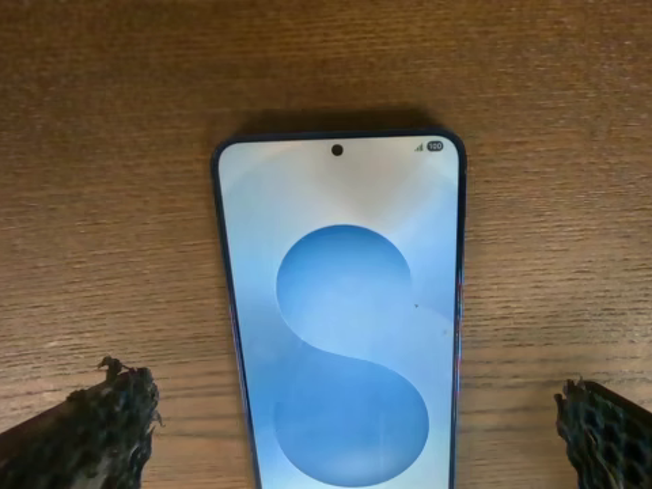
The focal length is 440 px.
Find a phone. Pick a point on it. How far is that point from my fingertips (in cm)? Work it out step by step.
Where the fingertips would meet: at (363, 401), depth ≈ 9.5 cm
Phone: at (341, 203), depth ≈ 13.5 cm
Forward = object depth - fingertip depth = 13.5 - 9.5 = 4.0 cm
Right of the fingertips ≈ -0.7 cm
Down from the fingertips ≈ -4.7 cm
Distance = √(forward² + right² + down²) = √(4.0² + (-0.7)² + (-4.7)²) = 6.2 cm
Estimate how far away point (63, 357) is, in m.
0.158
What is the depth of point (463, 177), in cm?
13.4
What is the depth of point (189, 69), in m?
0.132
